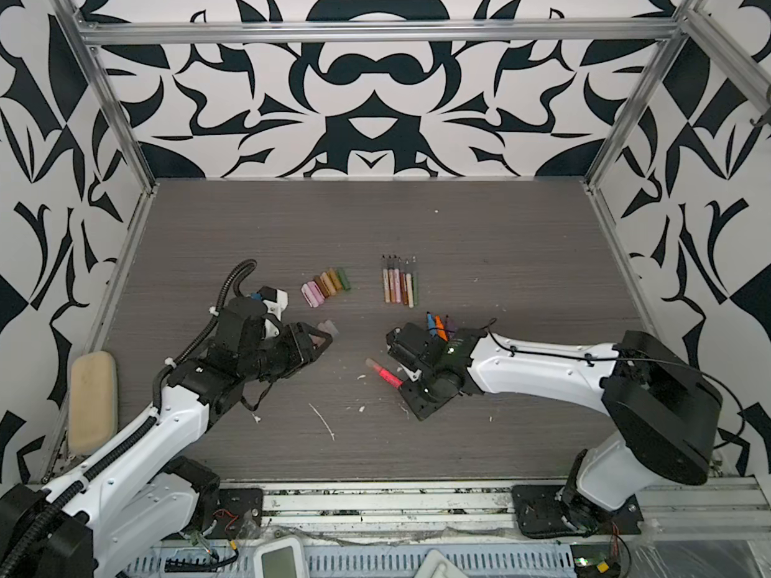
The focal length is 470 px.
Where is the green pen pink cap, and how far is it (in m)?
(416, 283), 1.024 m
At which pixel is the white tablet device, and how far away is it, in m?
(281, 574), 0.668 m
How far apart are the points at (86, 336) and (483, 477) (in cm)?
84.0
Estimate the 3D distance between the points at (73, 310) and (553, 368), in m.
0.906
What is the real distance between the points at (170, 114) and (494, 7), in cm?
76.0
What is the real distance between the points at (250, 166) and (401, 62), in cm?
47.9
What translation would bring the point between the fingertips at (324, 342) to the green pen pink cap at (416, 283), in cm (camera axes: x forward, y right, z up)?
20.2, 18.8, 7.9
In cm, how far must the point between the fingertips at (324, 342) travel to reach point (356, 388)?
13.5
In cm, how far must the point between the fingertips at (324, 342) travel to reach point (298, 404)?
14.4
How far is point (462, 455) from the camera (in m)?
0.809
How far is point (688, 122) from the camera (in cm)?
93.9
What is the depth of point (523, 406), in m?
0.869
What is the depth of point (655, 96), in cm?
104.2
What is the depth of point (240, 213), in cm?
120.8
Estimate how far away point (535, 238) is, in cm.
112.4
